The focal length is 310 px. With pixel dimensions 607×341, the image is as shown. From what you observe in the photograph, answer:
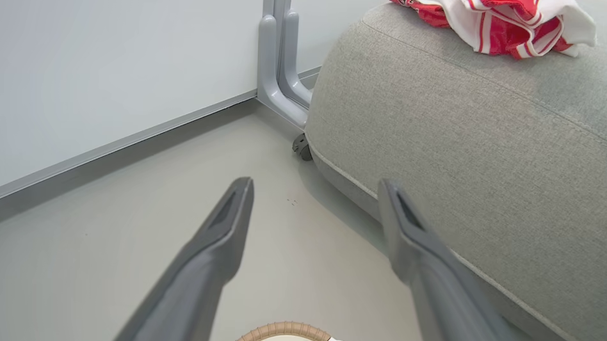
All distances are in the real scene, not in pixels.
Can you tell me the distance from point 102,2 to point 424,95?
462 millimetres

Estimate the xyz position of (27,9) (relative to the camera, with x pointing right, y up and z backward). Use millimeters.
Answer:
(-349, 204, -391)

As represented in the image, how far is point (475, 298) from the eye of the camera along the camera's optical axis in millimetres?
71

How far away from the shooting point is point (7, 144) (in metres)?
0.45

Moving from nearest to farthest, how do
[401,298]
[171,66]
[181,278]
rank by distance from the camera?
[181,278]
[401,298]
[171,66]

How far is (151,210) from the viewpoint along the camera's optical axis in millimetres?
563

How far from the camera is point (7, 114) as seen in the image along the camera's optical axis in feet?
1.42

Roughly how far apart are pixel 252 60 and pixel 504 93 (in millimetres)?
520

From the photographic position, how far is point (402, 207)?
10.5cm

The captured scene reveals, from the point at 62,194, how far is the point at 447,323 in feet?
2.24

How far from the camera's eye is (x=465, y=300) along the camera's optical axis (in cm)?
7.1

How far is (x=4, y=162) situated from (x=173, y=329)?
58.4 cm

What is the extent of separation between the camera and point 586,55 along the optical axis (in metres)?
0.37

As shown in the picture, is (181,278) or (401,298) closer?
(181,278)

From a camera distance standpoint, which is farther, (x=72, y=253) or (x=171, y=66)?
(x=171, y=66)

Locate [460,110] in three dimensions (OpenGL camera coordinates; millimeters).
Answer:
(184, 71, -366)

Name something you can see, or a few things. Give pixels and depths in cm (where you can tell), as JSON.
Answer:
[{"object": "small caster", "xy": [302, 146]}, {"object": "seat", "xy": [537, 142], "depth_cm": 32.4}, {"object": "grey metal post", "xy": [277, 34], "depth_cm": 72.0}]

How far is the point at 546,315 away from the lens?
0.36 metres
